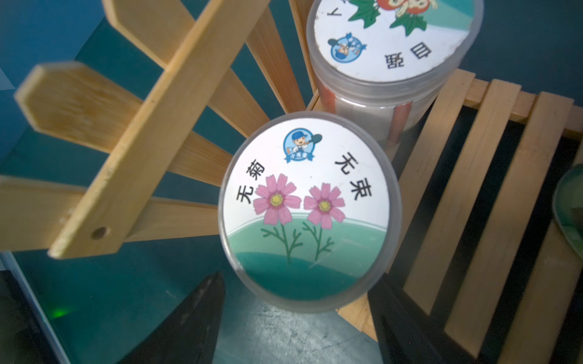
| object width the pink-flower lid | 0.080 m |
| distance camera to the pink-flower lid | 0.091 m |
